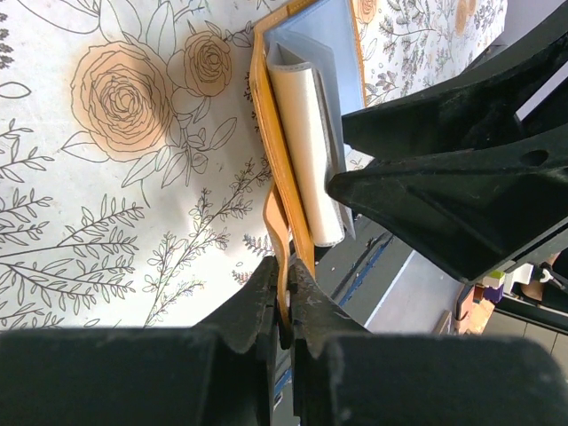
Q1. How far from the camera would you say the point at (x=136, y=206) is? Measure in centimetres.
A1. 14.9 cm

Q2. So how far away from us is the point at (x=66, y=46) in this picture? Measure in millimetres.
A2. 118 mm

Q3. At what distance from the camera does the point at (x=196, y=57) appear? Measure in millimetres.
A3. 156 mm

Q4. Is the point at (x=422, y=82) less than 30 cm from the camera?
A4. nope

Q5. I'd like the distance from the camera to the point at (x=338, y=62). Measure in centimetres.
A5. 22.1 cm

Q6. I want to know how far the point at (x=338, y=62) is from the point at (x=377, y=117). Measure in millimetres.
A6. 50 mm

